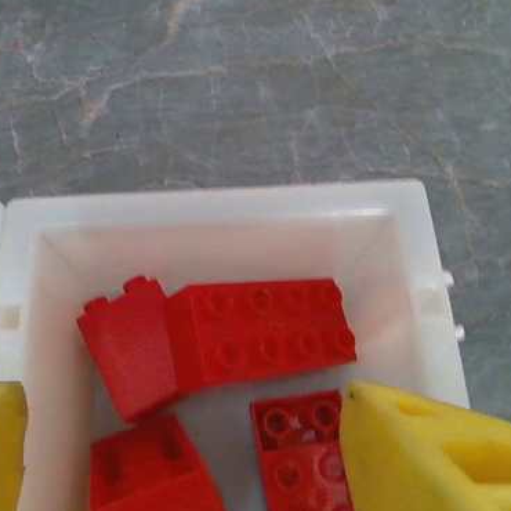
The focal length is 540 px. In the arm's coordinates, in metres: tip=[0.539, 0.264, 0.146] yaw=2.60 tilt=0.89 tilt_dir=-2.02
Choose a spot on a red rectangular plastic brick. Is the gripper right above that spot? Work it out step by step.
Red rectangular plastic brick: at (235, 333)
Spot straight below the gripper: (219, 431)
Error right in the image ≈ 0.008 m
Error up in the image ≈ 0.027 m
Image right, in the arm's axes = (cos(yaw), sin(yaw)) = (cos(2.60), sin(2.60)) = (-0.857, 0.516)
Image up, in the arm's axes = (-sin(yaw), cos(yaw)) = (-0.516, -0.857)
Move = error right × image right + error up × image up = 0.008 × (-0.857, 0.516) + 0.027 × (-0.516, -0.857) = (-0.021, -0.019) m
New position = tip + move = (0.539, 0.264) + (-0.021, -0.019) = (0.518, 0.245) m
Distance to move = √((-0.021)² + (-0.019)²) = 0.028 m
Lined up (within 0.02 m)? 0.028 ≥ 0.02, so no
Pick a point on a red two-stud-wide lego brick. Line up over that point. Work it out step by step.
Red two-stud-wide lego brick: at (152, 486)
Spot straight below the gripper: (219, 431)
Error right in the image ≈ -0.015 m
Error up in the image ≈ -0.016 m
Image right, in the arm's axes = (cos(yaw), sin(yaw)) = (cos(2.60), sin(2.60)) = (-0.857, 0.516)
Image up, in the arm's axes = (-sin(yaw), cos(yaw)) = (-0.516, -0.857)
Move = error right × image right + error up × image up = -0.015 × (-0.857, 0.516) + (-0.016) × (-0.516, -0.857) = (0.021, 0.006) m
New position = tip + move = (0.539, 0.264) + (0.021, 0.006) = (0.560, 0.270) m
Distance to move = √(0.021² + 0.006²) = 0.022 m
Lined up before moving (within 0.02 m)? 0.022 ≥ 0.02, so no
